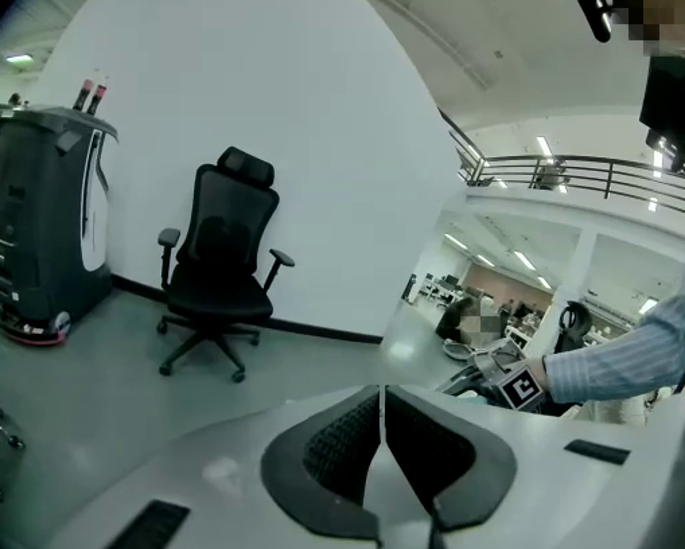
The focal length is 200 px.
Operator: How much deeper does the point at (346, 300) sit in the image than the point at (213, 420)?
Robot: 3.5 ft.
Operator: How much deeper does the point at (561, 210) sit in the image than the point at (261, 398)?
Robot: 2.6 ft.
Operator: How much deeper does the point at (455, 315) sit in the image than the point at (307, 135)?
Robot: 5.1 ft.
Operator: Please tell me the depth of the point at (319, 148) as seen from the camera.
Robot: Its depth is about 4.2 ft.
